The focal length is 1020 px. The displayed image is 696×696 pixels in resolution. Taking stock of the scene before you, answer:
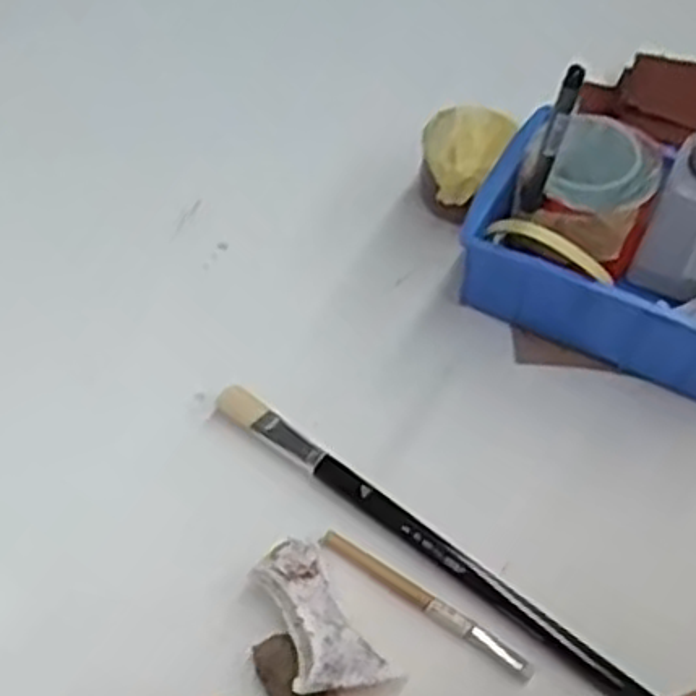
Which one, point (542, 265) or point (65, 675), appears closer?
point (542, 265)

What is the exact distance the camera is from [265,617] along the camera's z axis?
522mm

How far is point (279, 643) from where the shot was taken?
50.5 centimetres

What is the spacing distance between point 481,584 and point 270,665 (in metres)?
0.119

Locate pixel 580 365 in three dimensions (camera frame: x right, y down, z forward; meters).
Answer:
(0.142, 0.013, 0.633)

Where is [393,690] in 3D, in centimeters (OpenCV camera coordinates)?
(2.3, 17.0, 48.8)

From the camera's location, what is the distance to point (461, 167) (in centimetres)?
65.1

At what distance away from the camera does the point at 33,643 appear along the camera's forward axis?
0.808 metres

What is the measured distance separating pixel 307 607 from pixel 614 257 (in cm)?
27.8

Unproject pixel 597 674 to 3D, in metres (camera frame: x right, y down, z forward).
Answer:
(0.128, 0.166, 0.506)

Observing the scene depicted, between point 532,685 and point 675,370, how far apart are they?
21.9 centimetres

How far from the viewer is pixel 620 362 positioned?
626 mm

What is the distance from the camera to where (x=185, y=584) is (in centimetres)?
80.7

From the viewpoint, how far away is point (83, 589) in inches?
31.99

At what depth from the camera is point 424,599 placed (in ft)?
1.737

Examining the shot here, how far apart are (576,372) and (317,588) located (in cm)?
22.7

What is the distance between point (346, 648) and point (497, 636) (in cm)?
8.2

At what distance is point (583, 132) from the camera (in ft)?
2.125

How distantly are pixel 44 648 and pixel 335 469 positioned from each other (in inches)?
15.15
